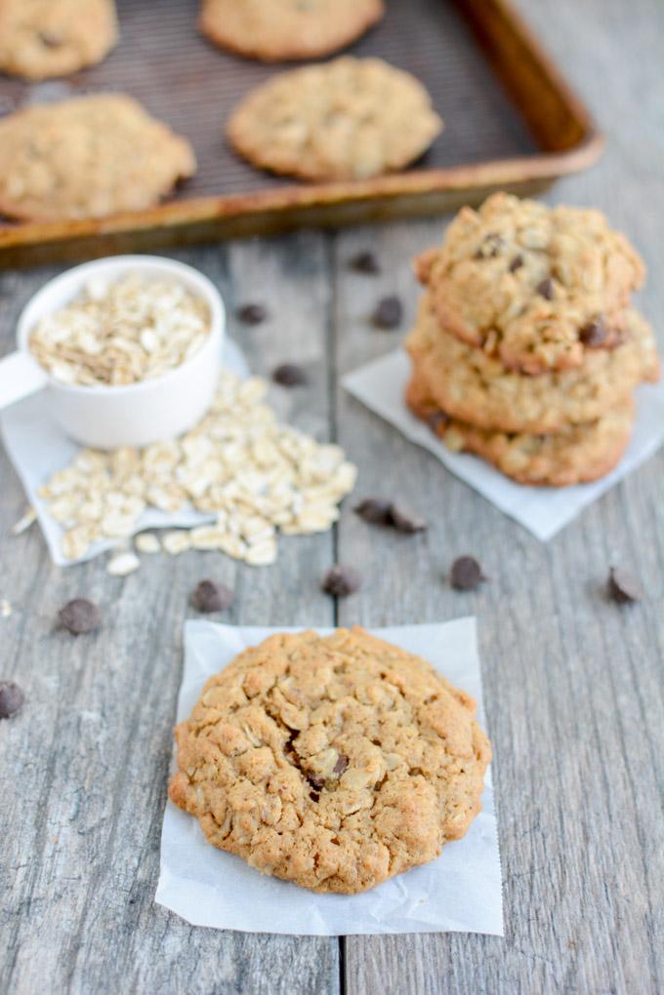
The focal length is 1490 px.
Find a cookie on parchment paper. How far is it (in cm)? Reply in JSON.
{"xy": [330, 761], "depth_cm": 43.5}
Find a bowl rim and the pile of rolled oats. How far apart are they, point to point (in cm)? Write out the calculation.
Bowl rim: pixel (125, 264), depth ≈ 54.0 cm
Pile of rolled oats: pixel (207, 482), depth ≈ 52.4 cm
Gap across the image ≈ 8.5 cm
Depth gap = 54.0 − 52.4 = 1.6 cm
Distance = √(gap across the image² + depth gap²) = √(8.5² + 1.6²) = 8.6 cm
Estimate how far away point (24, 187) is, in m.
0.60
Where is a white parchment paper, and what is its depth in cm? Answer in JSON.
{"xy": [293, 904], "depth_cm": 42.3}
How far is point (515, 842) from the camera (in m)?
0.44
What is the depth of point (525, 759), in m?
0.46
